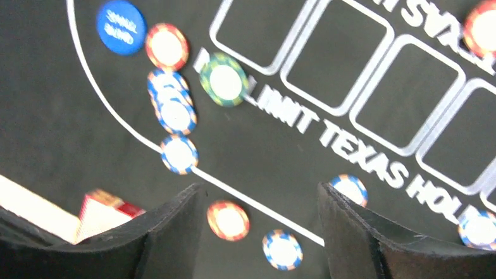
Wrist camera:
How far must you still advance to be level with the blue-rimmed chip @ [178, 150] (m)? about 0.12m
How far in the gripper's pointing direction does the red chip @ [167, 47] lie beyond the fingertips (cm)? about 17cm
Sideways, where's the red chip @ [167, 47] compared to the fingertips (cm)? 9cm to the left
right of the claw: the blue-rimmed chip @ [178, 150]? no
